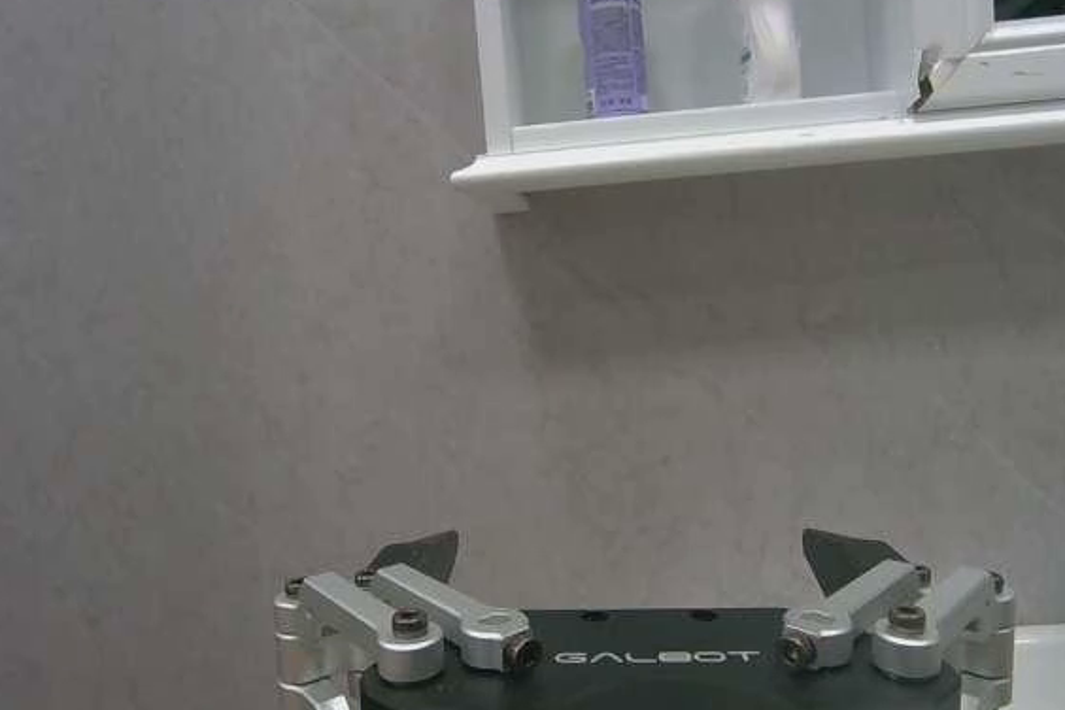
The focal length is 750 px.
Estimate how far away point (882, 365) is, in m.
0.59
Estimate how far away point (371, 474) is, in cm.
63.5
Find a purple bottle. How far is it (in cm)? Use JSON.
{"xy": [610, 6], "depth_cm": 50.6}
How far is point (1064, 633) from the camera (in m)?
0.59
